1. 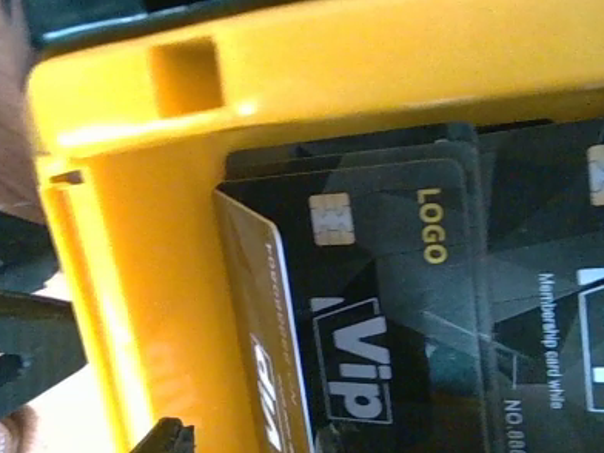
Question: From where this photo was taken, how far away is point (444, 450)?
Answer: About 12.6 centimeters

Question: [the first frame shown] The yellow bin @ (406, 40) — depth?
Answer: About 5.0 centimeters

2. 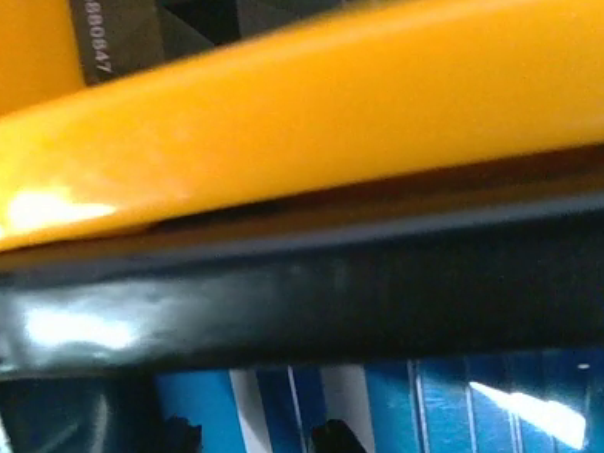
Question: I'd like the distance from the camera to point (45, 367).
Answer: About 4.2 centimeters

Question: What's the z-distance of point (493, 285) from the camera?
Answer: About 3.5 centimeters

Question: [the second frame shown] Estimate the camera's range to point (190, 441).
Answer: About 8.0 centimeters

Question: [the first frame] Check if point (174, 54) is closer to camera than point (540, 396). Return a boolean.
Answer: True

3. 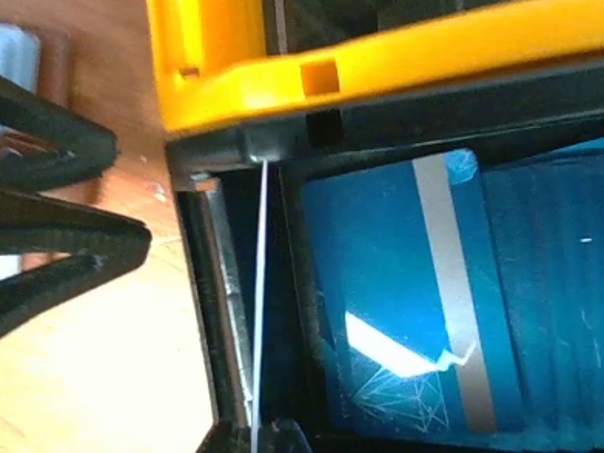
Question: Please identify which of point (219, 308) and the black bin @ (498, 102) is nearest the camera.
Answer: The black bin @ (498, 102)

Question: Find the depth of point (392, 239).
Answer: About 17.9 centimeters

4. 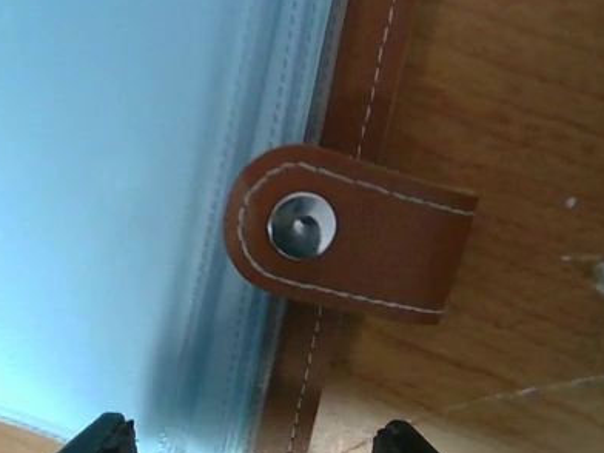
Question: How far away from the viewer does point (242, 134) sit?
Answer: About 9.0 centimeters

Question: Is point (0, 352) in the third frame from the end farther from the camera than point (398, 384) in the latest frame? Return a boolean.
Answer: False

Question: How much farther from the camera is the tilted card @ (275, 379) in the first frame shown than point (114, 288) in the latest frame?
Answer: 2.0 centimeters

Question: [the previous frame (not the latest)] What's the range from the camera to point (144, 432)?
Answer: About 22.5 centimeters

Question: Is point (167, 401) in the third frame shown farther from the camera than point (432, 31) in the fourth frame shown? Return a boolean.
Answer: True

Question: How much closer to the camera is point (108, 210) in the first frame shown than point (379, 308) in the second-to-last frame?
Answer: 8.1 centimeters

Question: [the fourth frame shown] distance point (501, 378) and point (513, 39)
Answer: About 5.6 centimeters

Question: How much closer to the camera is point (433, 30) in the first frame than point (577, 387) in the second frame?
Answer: 6.1 centimeters

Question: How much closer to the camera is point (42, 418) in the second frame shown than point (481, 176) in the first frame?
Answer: 2.9 centimeters

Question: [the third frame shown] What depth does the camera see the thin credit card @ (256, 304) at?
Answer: About 16.1 centimeters

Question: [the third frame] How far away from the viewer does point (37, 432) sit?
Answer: About 23.6 centimeters

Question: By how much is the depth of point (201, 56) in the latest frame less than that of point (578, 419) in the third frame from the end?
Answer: 2.3 centimeters

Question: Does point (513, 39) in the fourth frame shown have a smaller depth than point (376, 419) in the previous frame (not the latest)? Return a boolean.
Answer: True

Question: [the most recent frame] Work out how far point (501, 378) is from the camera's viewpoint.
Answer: About 10.6 centimeters

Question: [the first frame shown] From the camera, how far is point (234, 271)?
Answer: About 12.4 centimeters

